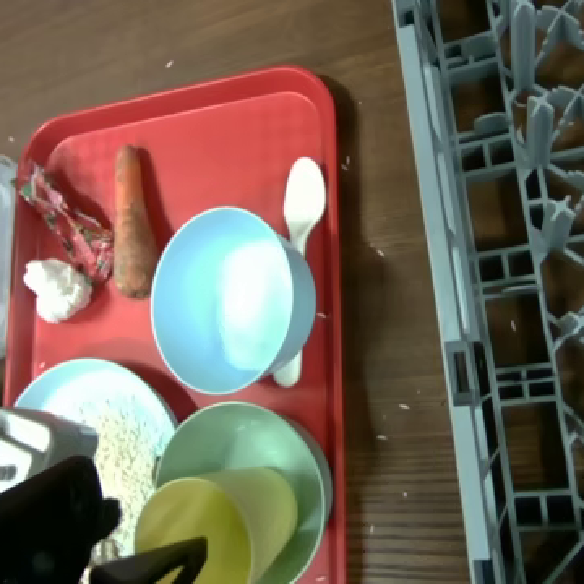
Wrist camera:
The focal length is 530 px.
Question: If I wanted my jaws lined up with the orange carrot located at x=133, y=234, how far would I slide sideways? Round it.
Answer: Approximately 16 centimeters left.

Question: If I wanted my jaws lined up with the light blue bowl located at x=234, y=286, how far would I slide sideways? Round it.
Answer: Approximately 9 centimeters left.

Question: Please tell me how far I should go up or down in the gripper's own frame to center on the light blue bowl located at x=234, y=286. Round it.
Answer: Shift 8 centimeters down.

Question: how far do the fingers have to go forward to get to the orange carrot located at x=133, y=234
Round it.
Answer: Close to 30 centimeters.

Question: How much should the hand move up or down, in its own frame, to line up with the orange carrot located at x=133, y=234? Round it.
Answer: It's 5 centimeters down in the gripper's frame.

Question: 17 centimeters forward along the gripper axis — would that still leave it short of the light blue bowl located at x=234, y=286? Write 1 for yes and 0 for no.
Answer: 1

